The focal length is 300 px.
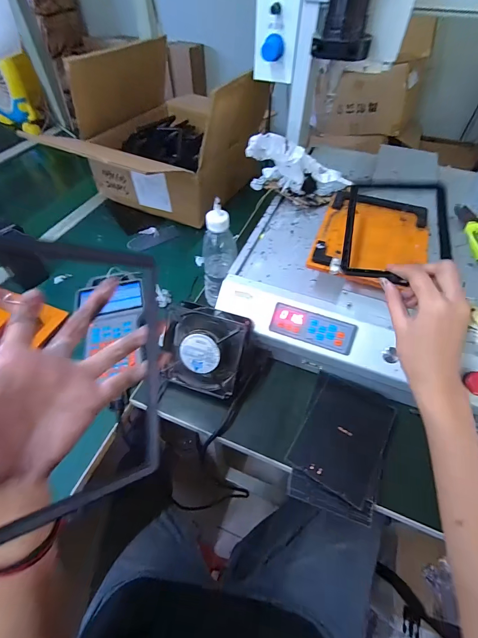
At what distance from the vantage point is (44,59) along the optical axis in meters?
0.977

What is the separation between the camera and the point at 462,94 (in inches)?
61.65

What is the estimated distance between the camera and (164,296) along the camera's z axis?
0.589m

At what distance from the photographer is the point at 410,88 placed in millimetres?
1393

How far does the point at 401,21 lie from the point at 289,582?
0.815 metres

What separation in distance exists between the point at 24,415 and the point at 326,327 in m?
0.349

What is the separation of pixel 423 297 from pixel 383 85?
1.543 m

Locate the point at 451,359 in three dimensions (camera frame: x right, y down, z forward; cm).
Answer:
(20.0, 3.8, 28.5)

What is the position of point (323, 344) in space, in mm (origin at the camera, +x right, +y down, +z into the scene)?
(118, 35, 422)

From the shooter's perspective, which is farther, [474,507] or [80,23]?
[80,23]

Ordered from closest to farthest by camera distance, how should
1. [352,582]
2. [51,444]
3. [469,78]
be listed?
1. [51,444]
2. [352,582]
3. [469,78]

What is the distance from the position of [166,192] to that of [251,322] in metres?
0.442

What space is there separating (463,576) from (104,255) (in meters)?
0.778

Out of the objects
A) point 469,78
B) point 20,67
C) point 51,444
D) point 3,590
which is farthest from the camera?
point 469,78

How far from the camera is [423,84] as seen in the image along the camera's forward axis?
1.546 meters

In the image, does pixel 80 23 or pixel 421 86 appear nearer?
pixel 421 86

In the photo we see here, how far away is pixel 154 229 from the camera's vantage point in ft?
2.448

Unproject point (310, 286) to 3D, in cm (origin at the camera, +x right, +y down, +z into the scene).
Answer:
(10.7, -4.9, 45.5)

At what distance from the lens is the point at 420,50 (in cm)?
127.8

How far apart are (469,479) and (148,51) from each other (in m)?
1.054

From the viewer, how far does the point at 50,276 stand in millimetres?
649

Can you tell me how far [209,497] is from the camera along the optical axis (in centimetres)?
88.3

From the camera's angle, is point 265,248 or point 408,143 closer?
point 265,248
